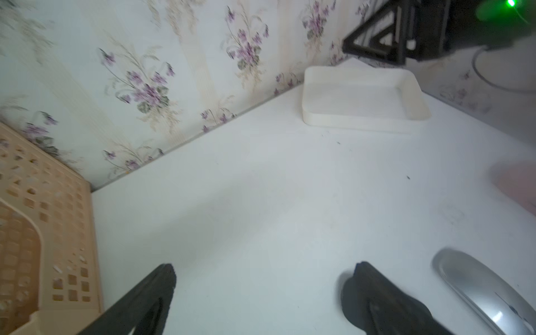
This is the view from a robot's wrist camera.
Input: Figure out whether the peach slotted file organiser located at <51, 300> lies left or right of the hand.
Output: My answer: left.
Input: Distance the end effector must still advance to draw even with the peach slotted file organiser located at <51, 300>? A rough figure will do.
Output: About 6cm along the axis.
